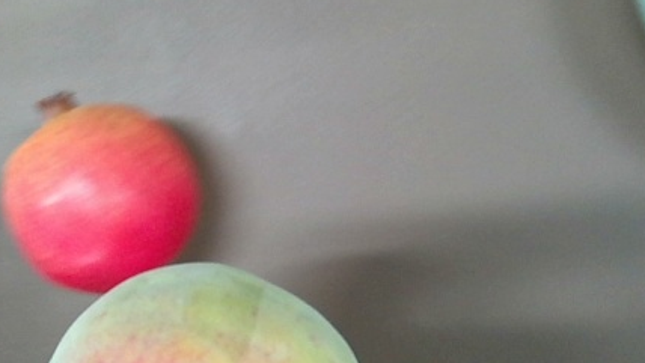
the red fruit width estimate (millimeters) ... 78
